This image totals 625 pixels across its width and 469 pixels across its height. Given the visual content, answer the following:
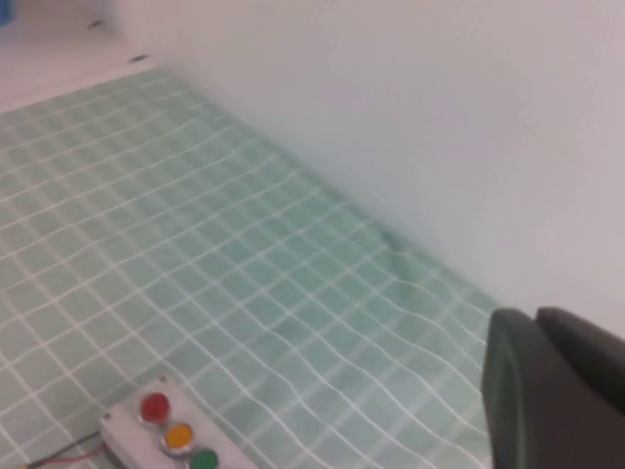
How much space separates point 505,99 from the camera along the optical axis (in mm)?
645

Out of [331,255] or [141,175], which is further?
[141,175]

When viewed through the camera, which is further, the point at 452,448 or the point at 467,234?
the point at 467,234

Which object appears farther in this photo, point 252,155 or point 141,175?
point 252,155

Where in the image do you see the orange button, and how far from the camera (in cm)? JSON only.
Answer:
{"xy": [179, 435], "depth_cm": 50.8}

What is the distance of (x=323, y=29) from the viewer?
0.793 meters

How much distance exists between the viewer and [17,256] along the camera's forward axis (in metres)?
0.728

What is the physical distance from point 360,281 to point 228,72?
0.441m

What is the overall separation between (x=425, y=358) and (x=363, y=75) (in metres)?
0.370

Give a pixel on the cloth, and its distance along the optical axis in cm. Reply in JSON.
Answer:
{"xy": [194, 245], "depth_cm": 79.0}

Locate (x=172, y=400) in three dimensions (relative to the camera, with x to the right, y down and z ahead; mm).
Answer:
(-120, 144, 537)

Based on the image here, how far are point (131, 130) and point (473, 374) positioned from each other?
25.26 inches

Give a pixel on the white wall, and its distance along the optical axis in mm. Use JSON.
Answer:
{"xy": [391, 98], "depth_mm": 761}

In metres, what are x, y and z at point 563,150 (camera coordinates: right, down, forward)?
(0.273, -0.095, 0.626)

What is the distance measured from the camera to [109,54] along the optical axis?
113.5 centimetres

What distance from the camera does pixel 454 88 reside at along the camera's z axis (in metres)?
0.686

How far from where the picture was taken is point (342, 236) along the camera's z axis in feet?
2.794

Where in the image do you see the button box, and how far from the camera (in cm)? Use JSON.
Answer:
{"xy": [118, 425], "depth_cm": 52.2}

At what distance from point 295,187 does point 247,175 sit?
0.254 feet

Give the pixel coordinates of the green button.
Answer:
(203, 459)

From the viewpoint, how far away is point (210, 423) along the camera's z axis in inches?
20.87

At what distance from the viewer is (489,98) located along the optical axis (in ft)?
2.161

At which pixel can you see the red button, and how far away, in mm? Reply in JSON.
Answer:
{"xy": [154, 405], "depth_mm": 521}
